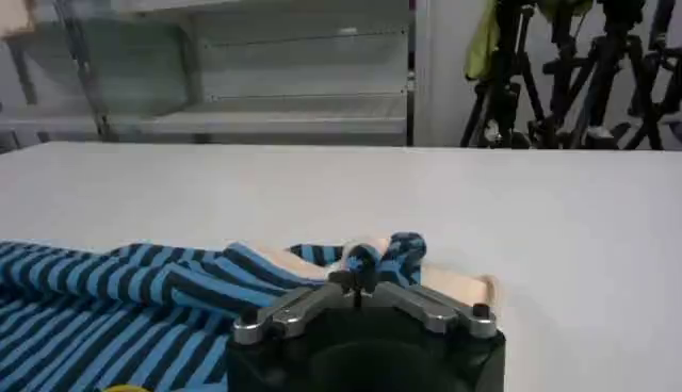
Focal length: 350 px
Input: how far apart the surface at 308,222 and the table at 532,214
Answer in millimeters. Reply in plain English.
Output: The 3D distance between the surface at 308,222 and the table at 532,214 comes to 216 mm.
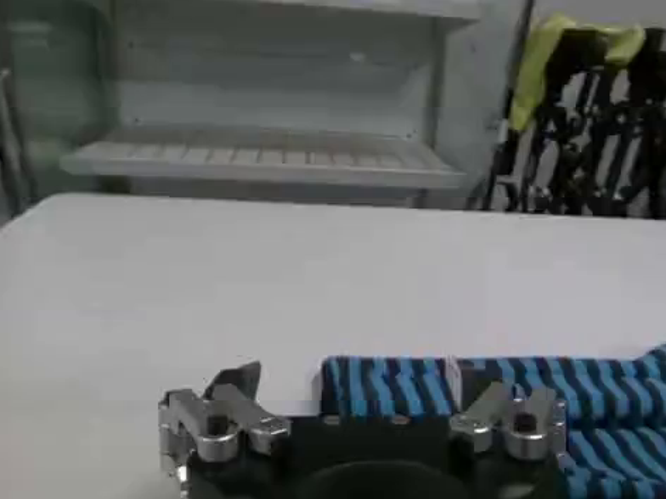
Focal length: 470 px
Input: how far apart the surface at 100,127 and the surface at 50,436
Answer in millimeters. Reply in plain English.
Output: The 3D distance between the surface at 100,127 and the surface at 50,436 comes to 1161 mm.
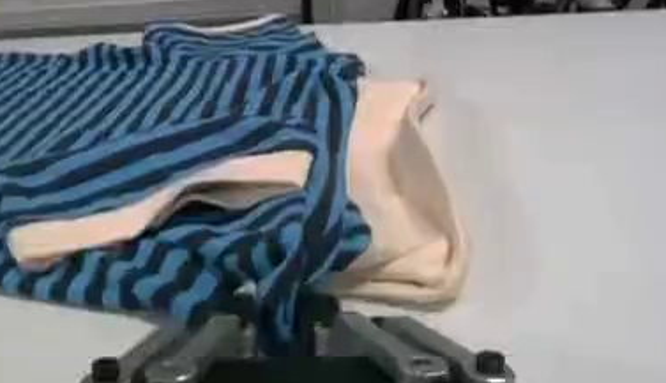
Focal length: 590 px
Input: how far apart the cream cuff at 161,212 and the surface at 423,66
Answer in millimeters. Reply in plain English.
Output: The 3D distance between the cream cuff at 161,212 and the surface at 423,66 comes to 272 mm.
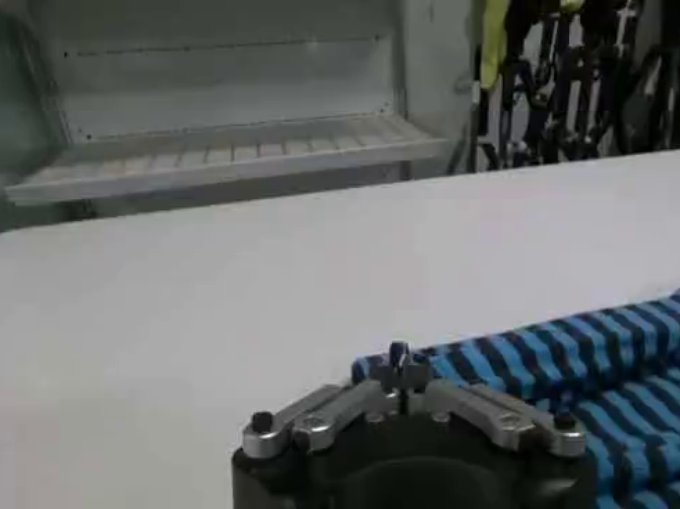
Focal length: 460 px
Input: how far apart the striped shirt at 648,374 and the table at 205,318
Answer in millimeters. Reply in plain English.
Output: The 3D distance between the striped shirt at 648,374 and the table at 205,318 comes to 302 mm.
